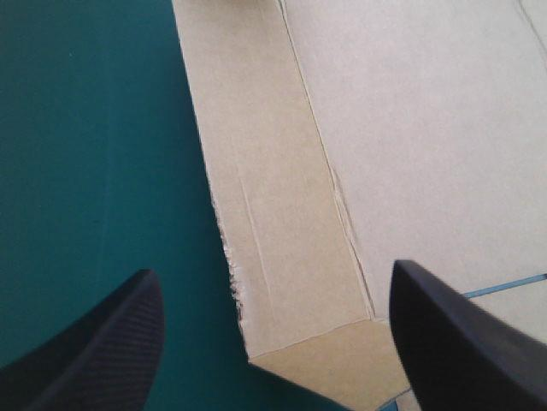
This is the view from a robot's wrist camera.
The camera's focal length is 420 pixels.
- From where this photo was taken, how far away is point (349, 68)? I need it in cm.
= 34.2
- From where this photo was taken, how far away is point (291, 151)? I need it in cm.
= 32.7
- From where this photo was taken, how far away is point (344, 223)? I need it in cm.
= 30.7
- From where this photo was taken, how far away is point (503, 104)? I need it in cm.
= 31.7
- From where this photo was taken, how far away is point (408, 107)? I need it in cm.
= 32.6
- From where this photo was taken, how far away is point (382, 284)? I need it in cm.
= 29.2
